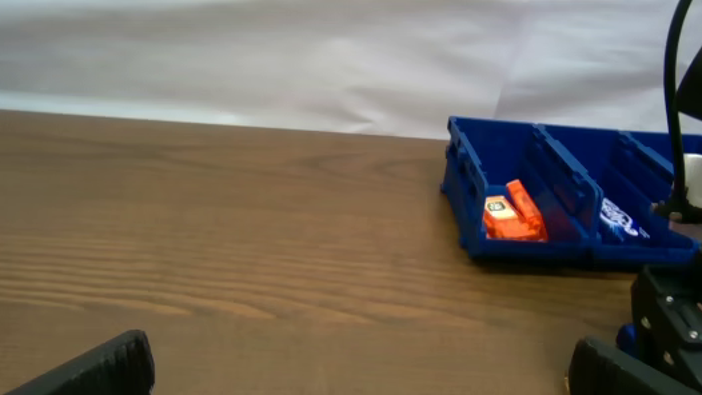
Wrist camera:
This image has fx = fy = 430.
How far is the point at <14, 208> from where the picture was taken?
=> ~41.5 cm
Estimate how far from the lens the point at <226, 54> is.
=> ~57.2 cm
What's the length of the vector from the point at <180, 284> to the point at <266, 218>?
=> ~11.3 cm
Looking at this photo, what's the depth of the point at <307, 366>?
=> ~28.9 cm
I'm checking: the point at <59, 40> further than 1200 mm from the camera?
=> no
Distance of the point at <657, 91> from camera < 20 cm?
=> no
